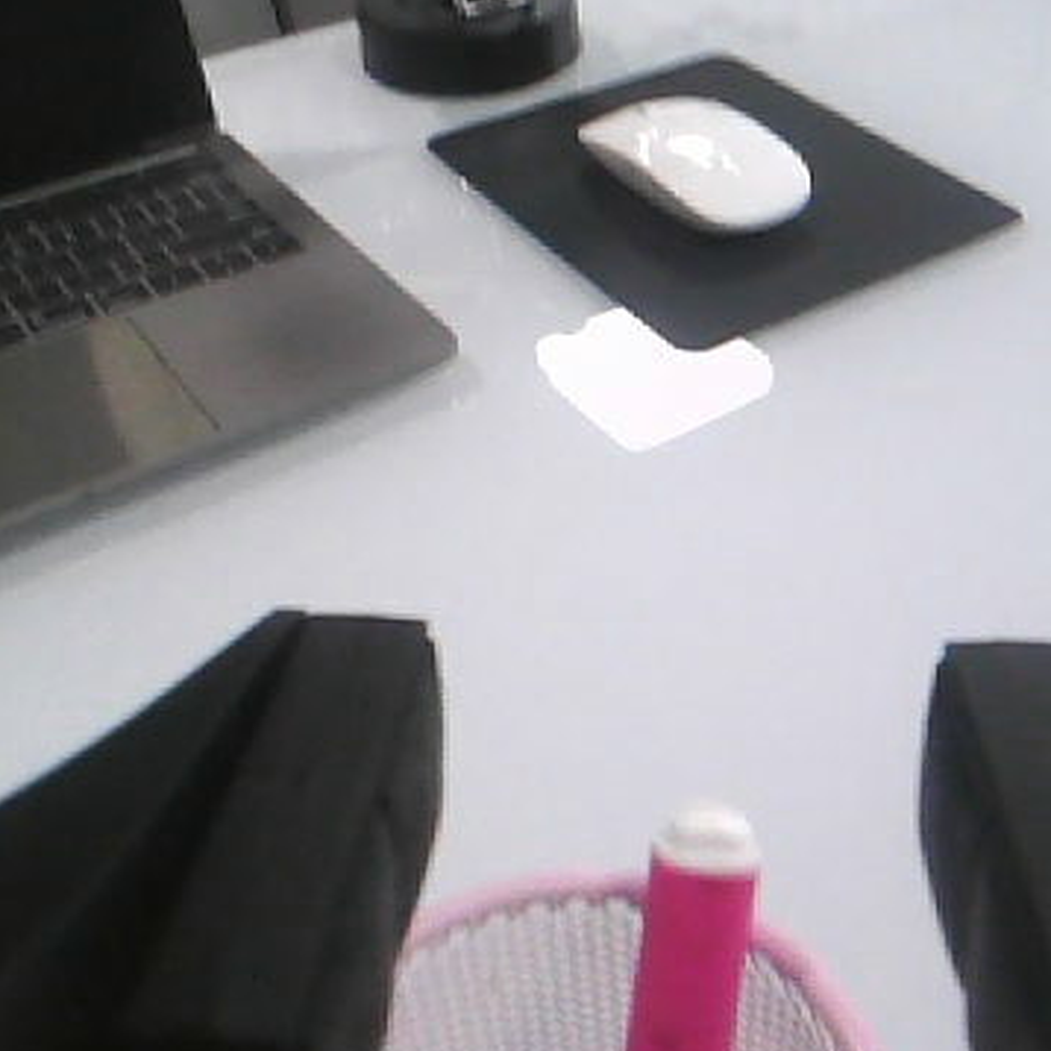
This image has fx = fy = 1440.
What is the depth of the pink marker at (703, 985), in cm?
19.6
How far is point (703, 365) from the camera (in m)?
0.49
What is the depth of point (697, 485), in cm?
44.0
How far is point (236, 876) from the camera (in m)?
0.09
